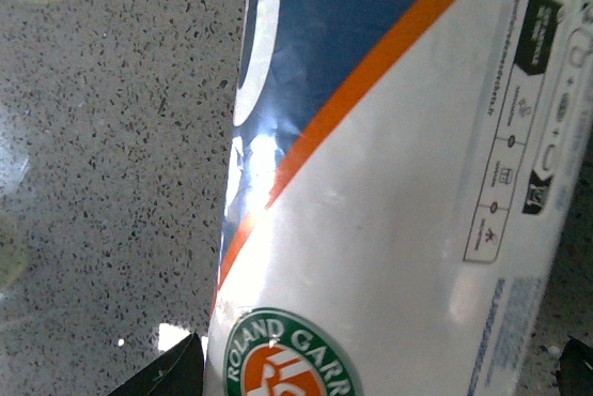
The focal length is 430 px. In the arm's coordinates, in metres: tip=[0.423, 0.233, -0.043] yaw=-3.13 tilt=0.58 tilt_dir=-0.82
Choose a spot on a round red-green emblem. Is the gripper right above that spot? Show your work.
Round red-green emblem: at (291, 391)
Where the gripper would land: (372, 349)
Error right in the image ≈ -0.006 m
Error up in the image ≈ 0.000 m
Image right, in the arm's axes = (cos(yaw), sin(yaw)) = (cos(-3.13), sin(-3.13)) = (-1.000, -0.012)
Image up, in the arm's axes = (-sin(yaw), cos(yaw)) = (0.012, -1.000)
Move = error right × image right + error up × image up = -0.006 × (-1.000, -0.012) + 0.000 × (0.012, -1.000) = (0.006, 0.000) m
New position = tip + move = (0.423, 0.233) + (0.006, 0.000) = (0.429, 0.233) m
Distance to move = √(0.006² + 0.000²) = 0.006 m
Lined up (within 0.02 m)? 0.006 < 0.02, so yes
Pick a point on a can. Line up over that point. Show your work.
Can: at (414, 206)
Where the gripper would land: (372, 349)
Error right in the image ≈ 0.014 m
Error up in the image ≈ 0.034 m
Image right, in the arm's axes = (cos(yaw), sin(yaw)) = (cos(-3.13), sin(-3.13)) = (-1.000, -0.012)
Image up, in the arm's axes = (-sin(yaw), cos(yaw)) = (0.012, -1.000)
Move = error right × image right + error up × image up = 0.014 × (-1.000, -0.012) + 0.034 × (0.012, -1.000) = (-0.014, -0.034) m
New position = tip + move = (0.423, 0.233) + (-0.014, -0.034) = (0.409, 0.199) m
Distance to move = √((-0.014)² + (-0.034)²) = 0.037 m
Already lined up (within 0.02 m)? 0.037 ≥ 0.02, so no
